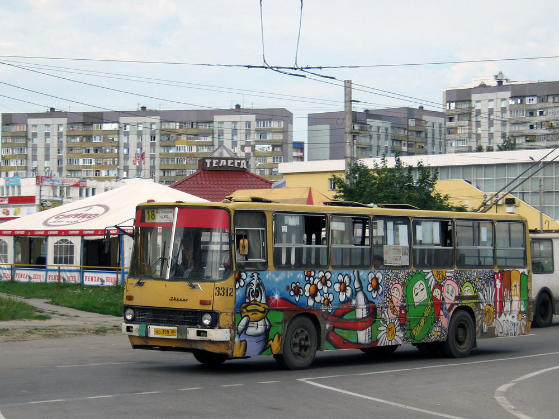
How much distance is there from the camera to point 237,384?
35.5 feet

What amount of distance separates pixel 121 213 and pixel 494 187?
135 ft

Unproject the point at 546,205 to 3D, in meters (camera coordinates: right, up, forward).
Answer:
(21.94, 0.30, 62.75)

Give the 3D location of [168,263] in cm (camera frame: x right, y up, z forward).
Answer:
(-171, -84, 1174)

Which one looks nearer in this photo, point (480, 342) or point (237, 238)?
point (237, 238)

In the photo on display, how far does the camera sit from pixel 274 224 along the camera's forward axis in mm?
12266

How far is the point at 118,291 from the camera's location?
27578 millimetres

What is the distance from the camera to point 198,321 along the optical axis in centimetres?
1142

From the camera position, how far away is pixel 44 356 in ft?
47.7

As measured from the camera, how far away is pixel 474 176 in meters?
65.2

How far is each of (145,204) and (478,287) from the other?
25.0 feet

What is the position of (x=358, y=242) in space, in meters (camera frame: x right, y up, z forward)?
(1.42, -0.59, 13.71)

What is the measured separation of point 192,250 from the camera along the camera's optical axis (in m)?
11.7

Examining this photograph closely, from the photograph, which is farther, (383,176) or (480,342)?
(383,176)

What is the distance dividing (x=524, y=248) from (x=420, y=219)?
3.73 m

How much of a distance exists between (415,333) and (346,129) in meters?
12.4

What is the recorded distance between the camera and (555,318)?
28234 mm

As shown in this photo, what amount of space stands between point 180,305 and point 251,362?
2.94m

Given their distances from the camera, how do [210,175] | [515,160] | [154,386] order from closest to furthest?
[154,386] < [210,175] < [515,160]

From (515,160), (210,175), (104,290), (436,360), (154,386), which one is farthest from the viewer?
(515,160)

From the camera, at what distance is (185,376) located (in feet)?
38.0

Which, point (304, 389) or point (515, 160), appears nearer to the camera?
point (304, 389)

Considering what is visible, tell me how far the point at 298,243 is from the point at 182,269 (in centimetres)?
210
